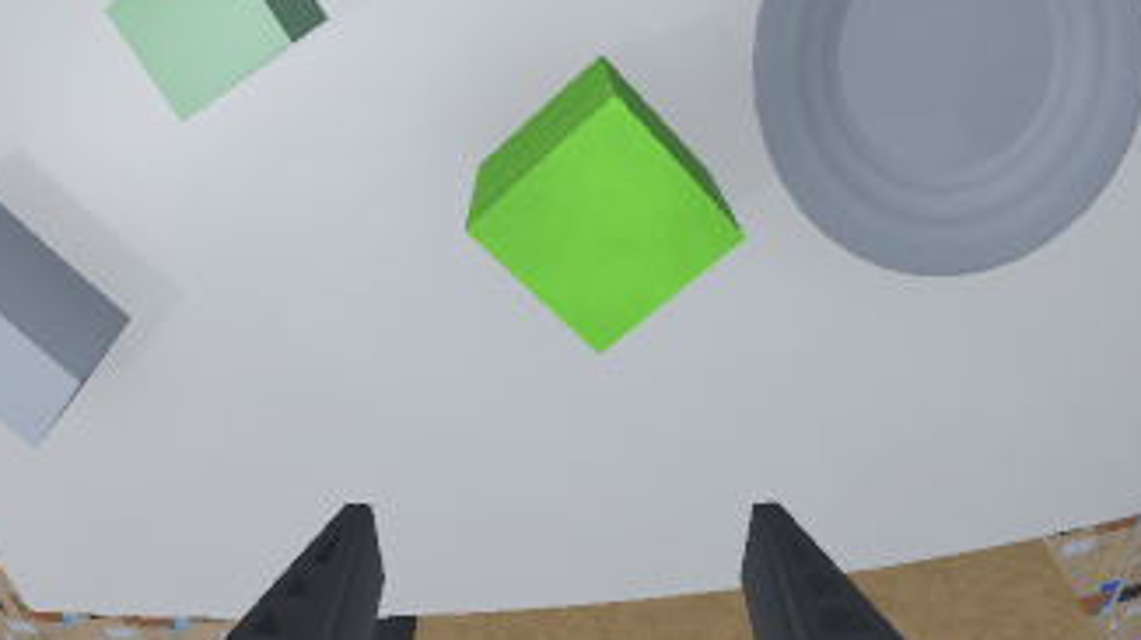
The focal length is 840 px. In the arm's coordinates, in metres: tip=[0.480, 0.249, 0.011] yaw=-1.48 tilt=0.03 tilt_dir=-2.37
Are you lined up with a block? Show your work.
Block: pixel (215, 12)
Going straight down, the gripper lands at: (554, 285)
Offset right in the picture ≈ -0.090 m
Offset up in the picture ≈ 0.077 m
Picture right, in the arm's axes = (cos(yaw), sin(yaw)) = (cos(-1.48), sin(-1.48)) = (0.091, -0.996)
Picture up, in the arm's axes = (-sin(yaw), cos(yaw)) = (0.996, 0.091)
Move = offset right * picture right + offset up * picture up = -0.090 * (0.091, -0.996) + 0.077 * (0.996, 0.091) = (0.069, 0.097) m
Target = tip + move = (0.480, 0.249) + (0.069, 0.097) = (0.549, 0.346) m
Length of the move = sqrt(0.069^2 + 0.097^2) = 0.119 m
Lined up (within 0.02 m)? 0.119 >= 0.02, so no
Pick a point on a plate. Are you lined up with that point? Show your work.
Plate: pixel (950, 54)
Going straight down, the gripper lands at: (554, 285)
Offset right in the picture ≈ 0.129 m
Offset up in the picture ≈ 0.060 m
Picture right, in the arm's axes = (cos(yaw), sin(yaw)) = (cos(-1.48), sin(-1.48)) = (0.091, -0.996)
Picture up, in the arm's axes = (-sin(yaw), cos(yaw)) = (0.996, 0.091)
Move = offset right * picture right + offset up * picture up = 0.129 * (0.091, -0.996) + 0.060 * (0.996, 0.091) = (0.071, -0.123) m
Target = tip + move = (0.480, 0.249) + (0.071, -0.123) = (0.551, 0.126) m
Length of the move = sqrt(0.071^2 + (-0.123)^2) = 0.142 m
Lined up (within 0.02 m)? 0.142 >= 0.02, so no
